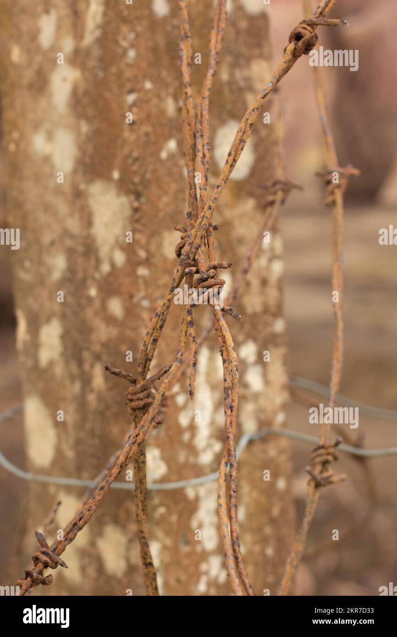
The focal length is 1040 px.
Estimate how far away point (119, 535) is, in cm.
51.9
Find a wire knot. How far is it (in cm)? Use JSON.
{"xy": [140, 390], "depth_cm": 38.9}
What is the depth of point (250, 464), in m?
0.55
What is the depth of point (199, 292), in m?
0.36
